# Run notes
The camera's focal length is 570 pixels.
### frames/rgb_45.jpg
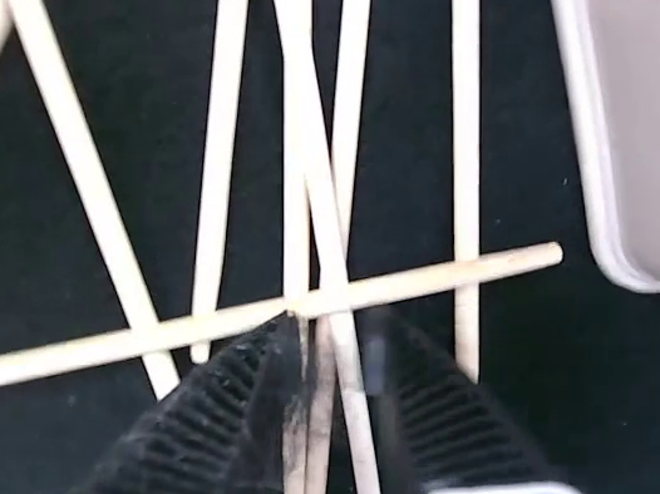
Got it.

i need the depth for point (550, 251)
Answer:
Approximately 13.5cm.
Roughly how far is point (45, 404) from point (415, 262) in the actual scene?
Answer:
Roughly 8.9cm.
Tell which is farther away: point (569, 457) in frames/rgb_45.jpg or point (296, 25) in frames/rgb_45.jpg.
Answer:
Point (569, 457) in frames/rgb_45.jpg, I'd say.
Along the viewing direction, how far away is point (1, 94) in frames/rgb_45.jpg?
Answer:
It's roughly 11.5cm from the lens.
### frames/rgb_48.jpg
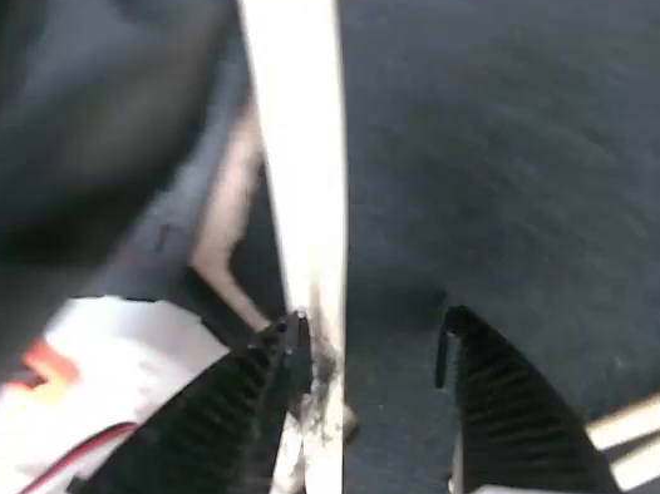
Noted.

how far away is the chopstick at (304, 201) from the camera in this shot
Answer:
About 11.6cm.
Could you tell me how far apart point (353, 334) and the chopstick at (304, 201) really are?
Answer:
Somewhere around 3.8cm.
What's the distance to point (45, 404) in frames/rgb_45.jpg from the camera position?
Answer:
12.7cm, roughly.
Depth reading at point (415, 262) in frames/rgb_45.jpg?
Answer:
Roughly 13.3cm from the viewpoint.
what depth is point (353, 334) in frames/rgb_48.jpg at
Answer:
The camera is 13.6cm from point (353, 334) in frames/rgb_48.jpg.
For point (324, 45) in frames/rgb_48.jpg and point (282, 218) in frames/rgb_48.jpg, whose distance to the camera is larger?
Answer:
Farther: point (282, 218) in frames/rgb_48.jpg
